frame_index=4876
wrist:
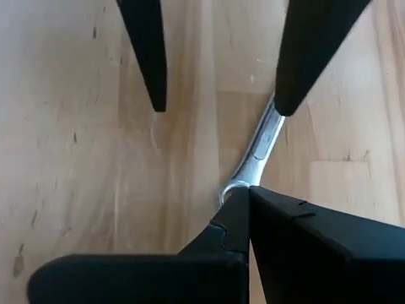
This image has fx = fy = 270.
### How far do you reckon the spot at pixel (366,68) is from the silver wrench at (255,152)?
about 0.101m

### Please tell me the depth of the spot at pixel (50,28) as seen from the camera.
about 0.127m

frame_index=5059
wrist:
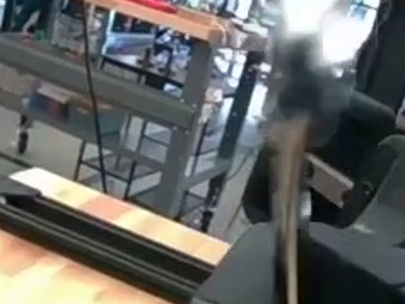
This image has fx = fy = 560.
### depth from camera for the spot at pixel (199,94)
about 2.035m

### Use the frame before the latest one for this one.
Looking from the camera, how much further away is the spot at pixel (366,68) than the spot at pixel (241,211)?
about 0.084m

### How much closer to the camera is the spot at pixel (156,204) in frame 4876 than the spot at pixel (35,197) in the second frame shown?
0.544m

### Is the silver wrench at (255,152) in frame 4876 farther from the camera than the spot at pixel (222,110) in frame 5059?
nope

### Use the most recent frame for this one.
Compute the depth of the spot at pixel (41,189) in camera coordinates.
about 0.726m

